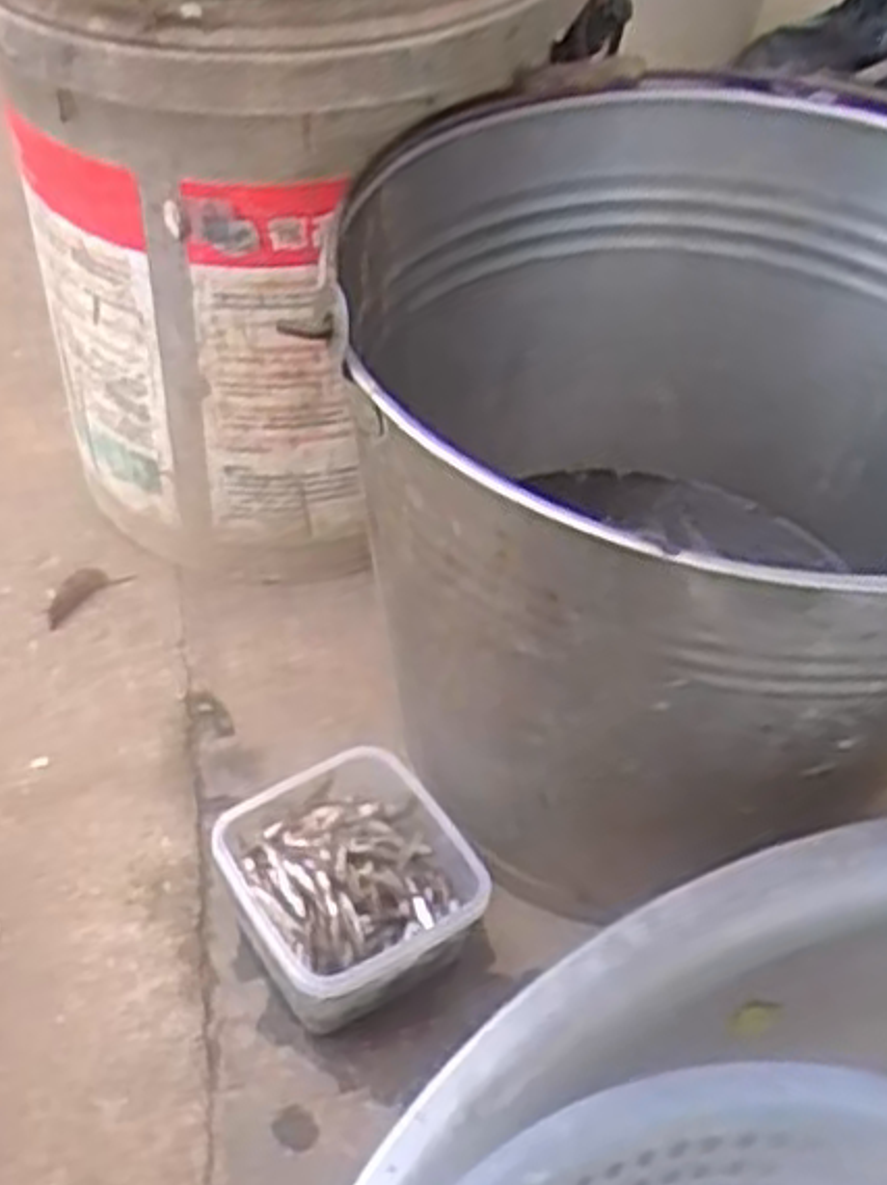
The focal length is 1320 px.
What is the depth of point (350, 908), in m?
0.591
